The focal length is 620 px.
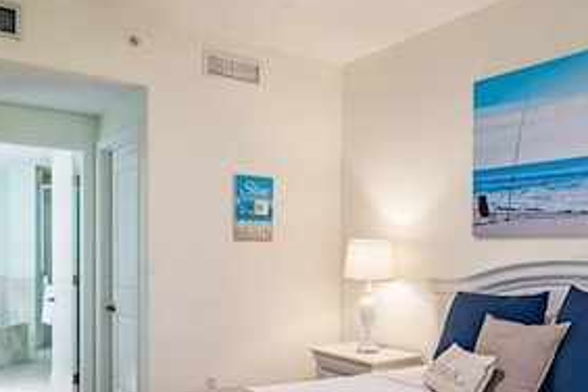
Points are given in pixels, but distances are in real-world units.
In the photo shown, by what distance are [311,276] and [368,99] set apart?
1.35 m

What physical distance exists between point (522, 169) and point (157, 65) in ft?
7.58

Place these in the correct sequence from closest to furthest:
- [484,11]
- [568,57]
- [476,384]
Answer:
[476,384] → [568,57] → [484,11]

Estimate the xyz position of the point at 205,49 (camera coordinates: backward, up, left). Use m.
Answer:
(-4.26, 0.93, 0.55)

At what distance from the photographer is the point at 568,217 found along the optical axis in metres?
3.02

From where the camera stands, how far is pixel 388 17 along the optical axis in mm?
3878

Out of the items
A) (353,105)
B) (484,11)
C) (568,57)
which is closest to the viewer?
(568,57)

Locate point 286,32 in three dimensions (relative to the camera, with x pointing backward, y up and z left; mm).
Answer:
(-4205, 1041, 26)

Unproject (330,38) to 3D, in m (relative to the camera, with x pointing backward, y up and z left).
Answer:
(-4.28, 1.03, -0.26)

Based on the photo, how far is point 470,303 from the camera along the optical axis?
10.1ft

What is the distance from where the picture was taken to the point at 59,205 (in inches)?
225

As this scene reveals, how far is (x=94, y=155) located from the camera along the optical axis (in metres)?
5.03

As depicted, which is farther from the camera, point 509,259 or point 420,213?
point 420,213

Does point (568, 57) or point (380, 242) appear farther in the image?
point (380, 242)

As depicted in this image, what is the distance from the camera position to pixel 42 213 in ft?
23.4

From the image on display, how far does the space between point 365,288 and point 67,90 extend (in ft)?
7.59

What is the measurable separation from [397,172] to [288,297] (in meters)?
1.19

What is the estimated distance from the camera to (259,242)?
14.3 feet

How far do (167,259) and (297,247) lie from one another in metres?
0.97

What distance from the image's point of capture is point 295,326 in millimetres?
4457

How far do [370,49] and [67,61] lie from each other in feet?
6.42

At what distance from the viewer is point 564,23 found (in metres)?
3.17

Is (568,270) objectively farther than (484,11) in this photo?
No
